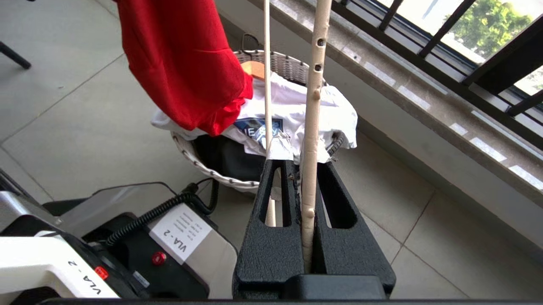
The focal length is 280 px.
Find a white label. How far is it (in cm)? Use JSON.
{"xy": [180, 233], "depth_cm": 60.2}
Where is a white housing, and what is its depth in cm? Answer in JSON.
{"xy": [85, 275], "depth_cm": 35.8}
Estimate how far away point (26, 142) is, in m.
0.912
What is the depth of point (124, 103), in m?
0.986
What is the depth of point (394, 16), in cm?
76.1
